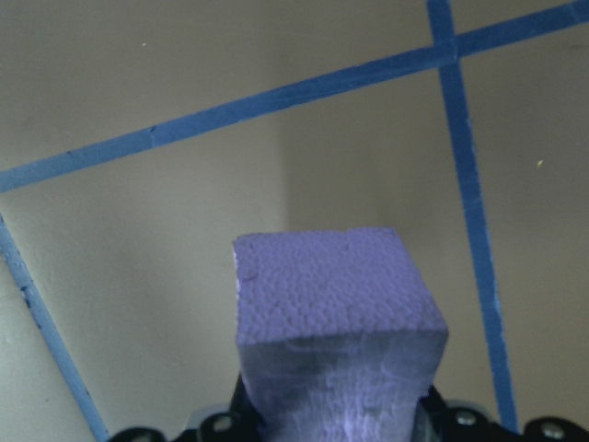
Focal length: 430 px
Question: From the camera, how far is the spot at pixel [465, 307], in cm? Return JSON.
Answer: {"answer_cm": 22.6}

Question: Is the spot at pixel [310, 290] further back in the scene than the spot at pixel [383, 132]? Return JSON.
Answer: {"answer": false}

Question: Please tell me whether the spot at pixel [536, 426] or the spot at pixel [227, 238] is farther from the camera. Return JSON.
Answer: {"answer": "spot at pixel [227, 238]"}

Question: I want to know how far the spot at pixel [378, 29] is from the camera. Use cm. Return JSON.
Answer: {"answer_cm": 18.7}

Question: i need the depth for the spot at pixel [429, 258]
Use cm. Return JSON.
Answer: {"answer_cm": 21.8}

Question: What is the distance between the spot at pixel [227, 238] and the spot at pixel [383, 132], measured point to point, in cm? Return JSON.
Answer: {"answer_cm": 9.4}

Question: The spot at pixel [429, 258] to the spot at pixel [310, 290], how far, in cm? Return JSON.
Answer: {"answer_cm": 11.0}

